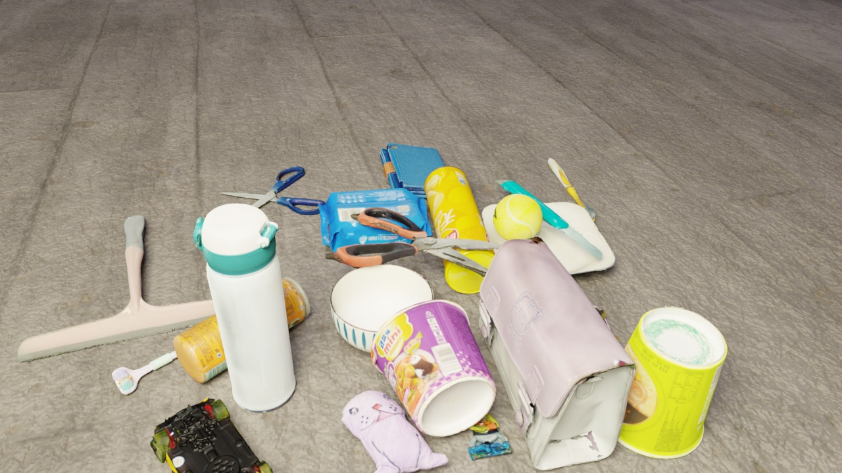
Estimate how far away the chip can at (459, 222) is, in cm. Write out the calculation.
Opposite edges: (446, 166), (476, 293)
Actual size across the line of sight ≈ 18.2 cm
Apparent size = √((476 − 446)² + (293 − 166)²) = 130 px
Focal length ≈ 600 px
Depth = focal length × actual size ÷ apparent size = 600 × 18.2 ÷ 130 = 84.0 cm
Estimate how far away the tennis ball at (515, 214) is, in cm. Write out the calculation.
Opposite edges: (492, 218), (542, 218)
Actual size across the line of sight ≈ 6.7 cm
Apparent size = 542 − 492 = 50 px
Depth = focal length × actual size ÷ apparent size = 600 × 6.7 ÷ 50 = 80.4 cm
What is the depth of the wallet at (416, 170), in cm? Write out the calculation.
Opposite edges: (382, 165), (444, 165)
Actual size across the line of sight ≈ 10.1 cm
Apparent size = 444 − 382 = 62 px
Depth = focal length × actual size ÷ apparent size = 600 × 10.1 ÷ 62 = 97.7 cm
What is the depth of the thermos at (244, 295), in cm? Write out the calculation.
Opposite edges: (227, 204), (277, 408)
Actual size across the line of sight ≈ 20.2 cm
Apparent size = √((277 − 227)² + (408 − 204)²) = 210 px
Depth = focal length × actual size ÷ apparent size = 600 × 20.2 ÷ 210 = 57.7 cm
